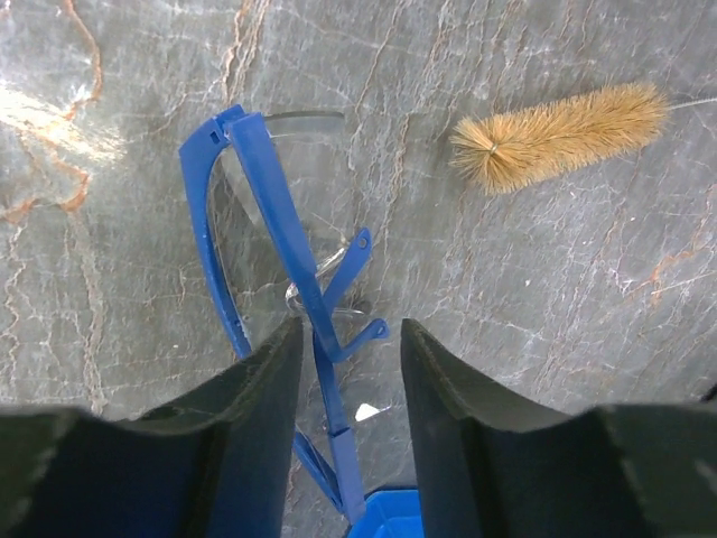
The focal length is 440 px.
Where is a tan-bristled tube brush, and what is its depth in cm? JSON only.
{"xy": [506, 151], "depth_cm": 14.2}
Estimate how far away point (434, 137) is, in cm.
16.0
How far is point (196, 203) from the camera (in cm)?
12.8
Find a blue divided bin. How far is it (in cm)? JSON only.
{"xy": [392, 516], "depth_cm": 22.0}
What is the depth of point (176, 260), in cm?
14.7
